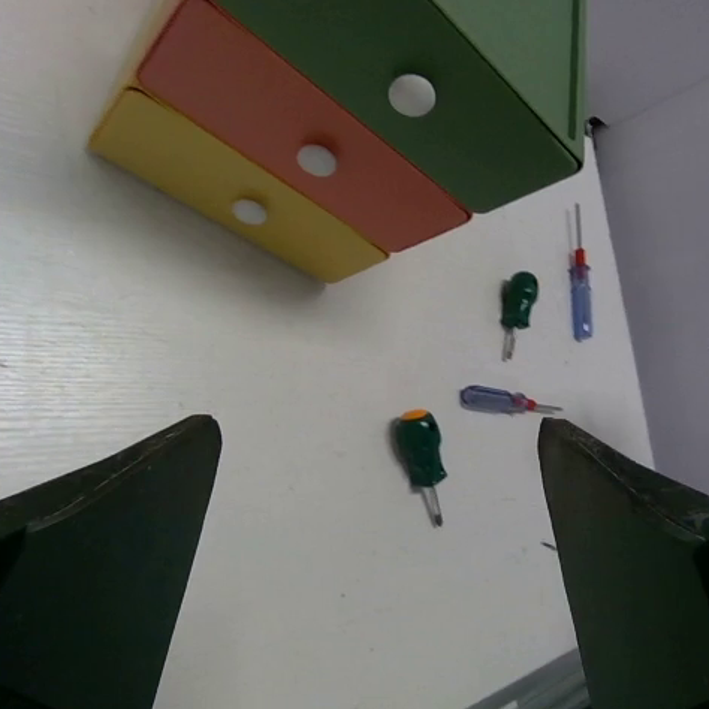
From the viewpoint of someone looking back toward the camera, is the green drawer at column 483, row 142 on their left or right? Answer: left
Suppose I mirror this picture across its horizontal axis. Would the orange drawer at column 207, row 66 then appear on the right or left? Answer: left
